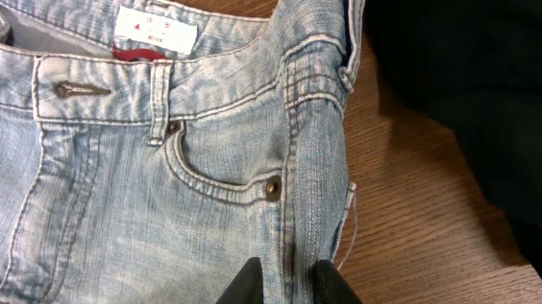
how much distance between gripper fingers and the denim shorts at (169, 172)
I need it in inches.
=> About 4.9 inches
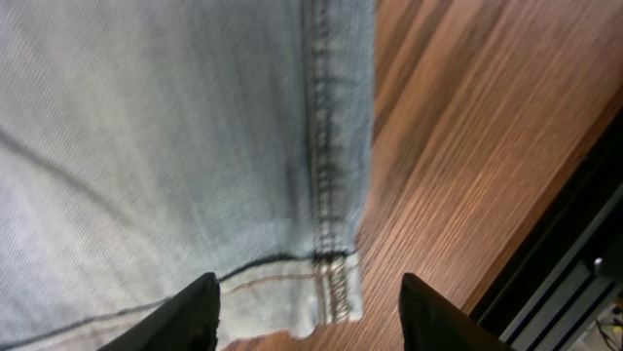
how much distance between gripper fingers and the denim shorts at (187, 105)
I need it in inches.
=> About 2.7 inches
